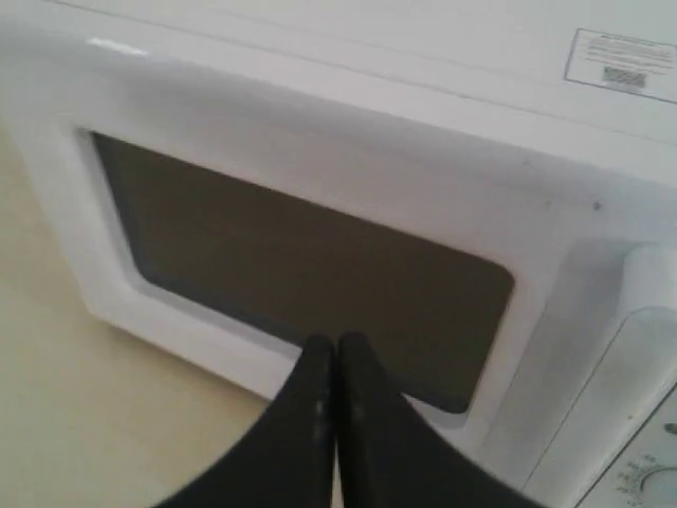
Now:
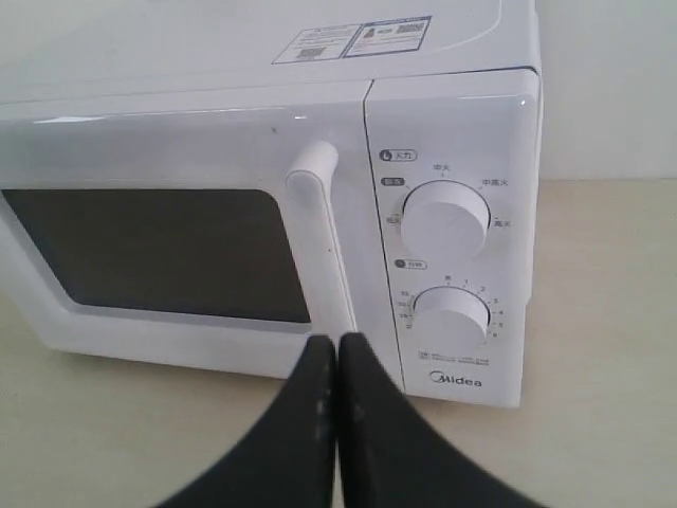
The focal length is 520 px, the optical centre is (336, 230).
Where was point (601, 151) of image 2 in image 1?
out of view
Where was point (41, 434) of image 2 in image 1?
[63, 428]
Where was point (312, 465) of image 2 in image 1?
on the gripper
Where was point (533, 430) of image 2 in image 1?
out of view
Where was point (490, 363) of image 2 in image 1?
out of view
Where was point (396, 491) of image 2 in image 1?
on the gripper
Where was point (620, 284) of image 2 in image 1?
out of view
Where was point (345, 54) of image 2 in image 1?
out of view
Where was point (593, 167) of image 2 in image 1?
out of view
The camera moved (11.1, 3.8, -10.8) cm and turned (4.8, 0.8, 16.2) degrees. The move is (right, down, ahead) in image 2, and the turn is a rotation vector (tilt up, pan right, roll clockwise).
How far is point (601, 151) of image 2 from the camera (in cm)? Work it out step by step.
In image 1: out of view, so can't triangulate
Depth by eye ~ 61.0 cm
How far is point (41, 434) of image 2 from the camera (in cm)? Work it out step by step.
In image 1: (63, 428)
Lens distortion: small
Corrected for the turn = (63, 428) rotated by (-4.8, -0.8, -16.2) degrees = (118, 555)
Shift in y = 555 - 434 = 121 px
Pixels from centre = 555 - 230 = 325 px
Depth = (focal length * move down - pixels from centre * move ahead) / shift = (520 * 3.8 - 325 * (-10.8)) / 121 = (1976 - (-3510)) / 121 = 5486 / 121 = 45.3 cm
